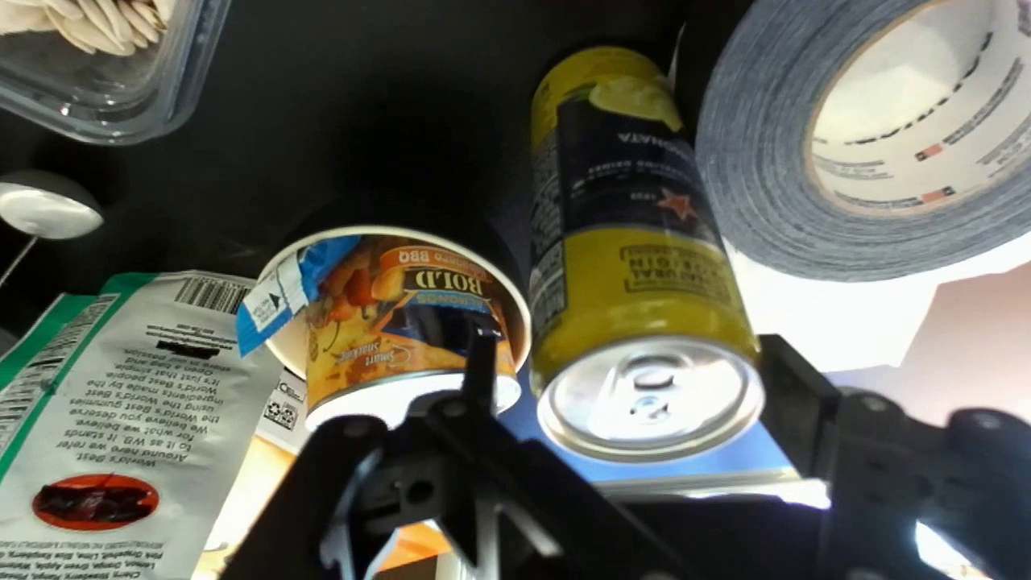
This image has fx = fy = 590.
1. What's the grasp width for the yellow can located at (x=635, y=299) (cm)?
5.0 cm
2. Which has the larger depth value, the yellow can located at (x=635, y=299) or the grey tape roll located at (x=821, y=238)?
The grey tape roll
